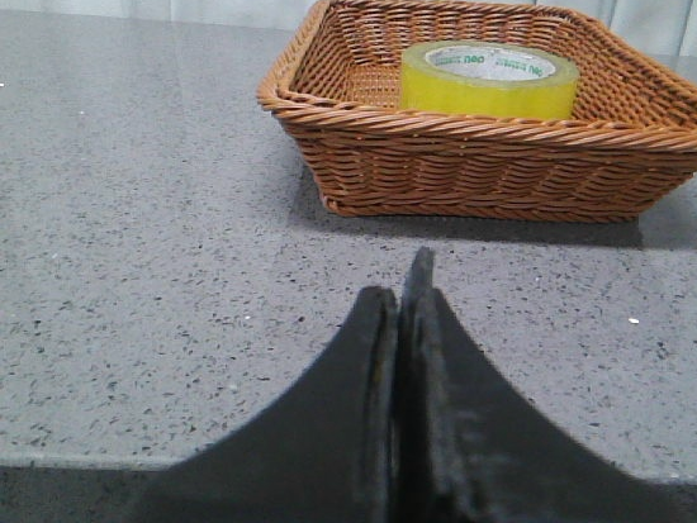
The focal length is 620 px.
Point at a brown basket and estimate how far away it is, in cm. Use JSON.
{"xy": [643, 129], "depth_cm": 28.2}
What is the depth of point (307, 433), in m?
0.07
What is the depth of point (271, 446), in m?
0.07
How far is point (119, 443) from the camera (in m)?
0.19
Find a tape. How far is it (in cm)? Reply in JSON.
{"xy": [508, 66], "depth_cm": 42.2}
